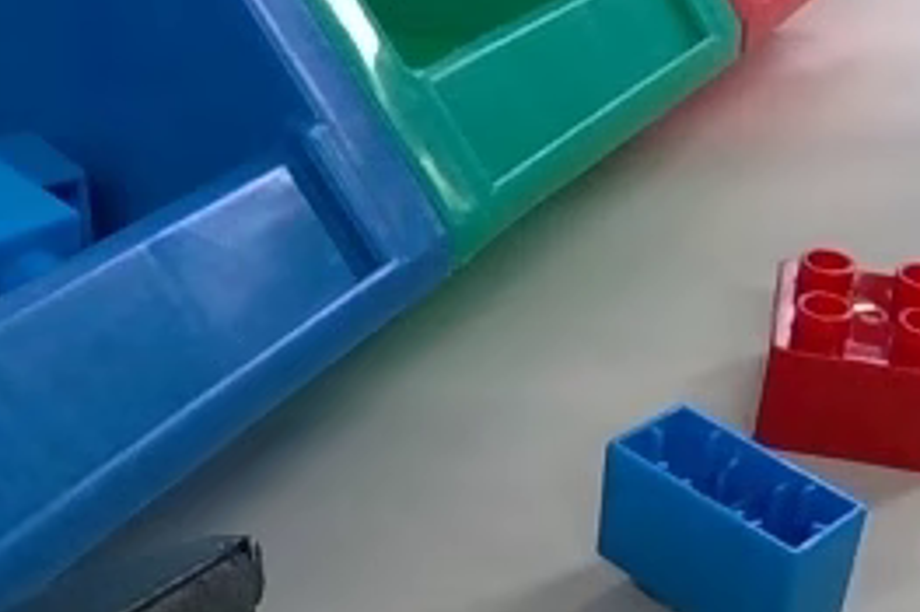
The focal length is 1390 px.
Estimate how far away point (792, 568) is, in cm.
16.5
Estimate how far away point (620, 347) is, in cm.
23.6
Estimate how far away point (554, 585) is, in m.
0.188
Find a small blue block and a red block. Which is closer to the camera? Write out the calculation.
Small blue block: at (725, 533), depth: about 16.9 cm
Red block: at (865, 379), depth: about 20.9 cm
Depths: 16.9 < 20.9
Closer to the camera: small blue block
